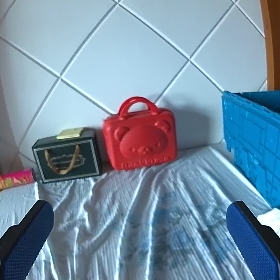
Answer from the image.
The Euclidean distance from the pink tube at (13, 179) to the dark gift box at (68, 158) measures 0.291 meters.
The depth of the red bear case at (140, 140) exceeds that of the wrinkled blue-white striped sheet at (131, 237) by 0.284 meters.
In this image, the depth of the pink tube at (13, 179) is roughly 0.842 meters.
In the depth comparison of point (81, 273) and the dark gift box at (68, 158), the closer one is point (81, 273).
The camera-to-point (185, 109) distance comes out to 0.997 meters.
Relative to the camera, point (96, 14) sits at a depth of 0.799 meters.
